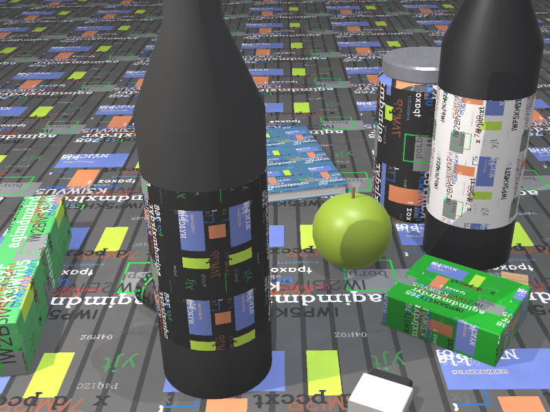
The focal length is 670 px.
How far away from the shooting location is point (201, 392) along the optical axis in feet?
1.42

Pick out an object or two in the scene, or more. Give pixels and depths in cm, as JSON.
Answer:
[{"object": "box", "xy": [29, 277], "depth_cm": 48.7}, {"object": "plug", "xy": [381, 393], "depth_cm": 42.2}]

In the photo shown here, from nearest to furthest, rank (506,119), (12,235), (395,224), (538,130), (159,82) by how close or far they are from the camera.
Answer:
(159,82) → (506,119) → (12,235) → (395,224) → (538,130)

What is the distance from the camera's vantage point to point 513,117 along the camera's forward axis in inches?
19.93

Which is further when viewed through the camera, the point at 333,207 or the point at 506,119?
the point at 333,207

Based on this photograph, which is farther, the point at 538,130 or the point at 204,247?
the point at 538,130

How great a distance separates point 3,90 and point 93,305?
2.175 ft

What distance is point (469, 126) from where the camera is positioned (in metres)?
0.51

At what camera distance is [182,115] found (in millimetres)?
350

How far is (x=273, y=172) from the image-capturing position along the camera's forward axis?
2.392 ft

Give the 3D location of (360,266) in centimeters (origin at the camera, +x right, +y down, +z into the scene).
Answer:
(7.1, 5.0, 55.3)

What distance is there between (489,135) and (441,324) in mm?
151

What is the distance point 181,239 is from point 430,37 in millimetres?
1081

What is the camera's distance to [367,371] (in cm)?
45.6

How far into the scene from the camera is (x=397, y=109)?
597 mm

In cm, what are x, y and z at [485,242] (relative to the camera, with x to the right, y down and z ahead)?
(17.4, 3.0, 55.4)

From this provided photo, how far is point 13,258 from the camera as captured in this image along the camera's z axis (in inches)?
20.13

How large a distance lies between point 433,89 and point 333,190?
167 millimetres
